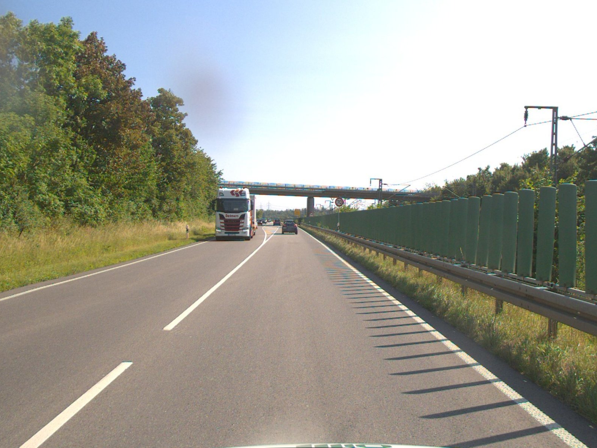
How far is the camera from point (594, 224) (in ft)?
21.6

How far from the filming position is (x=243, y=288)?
13.6m

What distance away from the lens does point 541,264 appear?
7.92 meters

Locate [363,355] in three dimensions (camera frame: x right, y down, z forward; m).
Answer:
(0.74, 1.44, 6.91)

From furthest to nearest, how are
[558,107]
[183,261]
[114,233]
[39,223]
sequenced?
[114,233]
[558,107]
[39,223]
[183,261]

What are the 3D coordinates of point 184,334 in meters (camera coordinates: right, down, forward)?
(-1.53, 1.42, 8.17)

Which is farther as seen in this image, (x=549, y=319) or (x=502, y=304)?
(x=502, y=304)

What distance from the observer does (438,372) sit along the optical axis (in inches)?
248

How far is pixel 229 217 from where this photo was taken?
44026 mm

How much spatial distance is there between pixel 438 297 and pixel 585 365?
520 cm

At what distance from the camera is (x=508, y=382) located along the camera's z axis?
5.72 metres

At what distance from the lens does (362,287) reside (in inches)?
546

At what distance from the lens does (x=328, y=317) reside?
943 cm

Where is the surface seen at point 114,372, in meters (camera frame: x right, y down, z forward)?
(-1.82, 1.41, 6.02)

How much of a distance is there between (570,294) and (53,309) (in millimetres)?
8108

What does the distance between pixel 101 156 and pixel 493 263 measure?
27282 millimetres

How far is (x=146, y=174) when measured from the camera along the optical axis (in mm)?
40336

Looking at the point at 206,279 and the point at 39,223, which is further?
the point at 39,223

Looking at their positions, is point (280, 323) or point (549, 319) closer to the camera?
point (549, 319)

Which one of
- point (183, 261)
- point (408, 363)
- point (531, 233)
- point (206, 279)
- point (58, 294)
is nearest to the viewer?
point (408, 363)

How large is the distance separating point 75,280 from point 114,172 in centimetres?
1960

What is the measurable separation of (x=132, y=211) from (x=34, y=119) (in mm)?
18870

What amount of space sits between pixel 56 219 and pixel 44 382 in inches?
934
